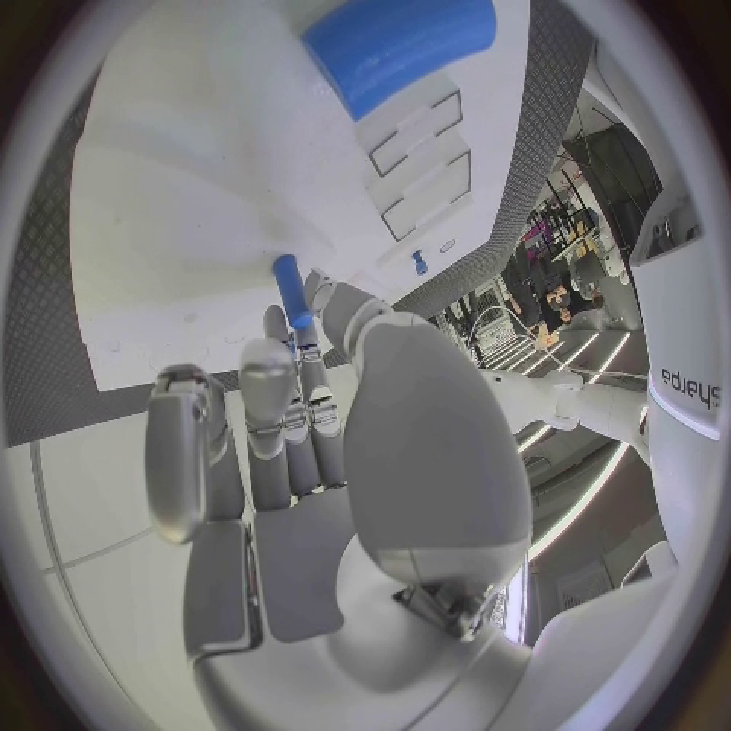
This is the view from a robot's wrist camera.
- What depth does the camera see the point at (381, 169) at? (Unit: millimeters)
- 94 mm
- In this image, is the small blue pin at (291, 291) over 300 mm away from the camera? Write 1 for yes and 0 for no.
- 0
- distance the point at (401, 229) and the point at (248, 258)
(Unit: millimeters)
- 109 mm
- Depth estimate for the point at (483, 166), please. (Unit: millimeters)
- 124 mm
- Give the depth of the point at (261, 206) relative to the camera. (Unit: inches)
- 3.6 in
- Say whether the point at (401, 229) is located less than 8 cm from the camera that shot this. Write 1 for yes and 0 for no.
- 0
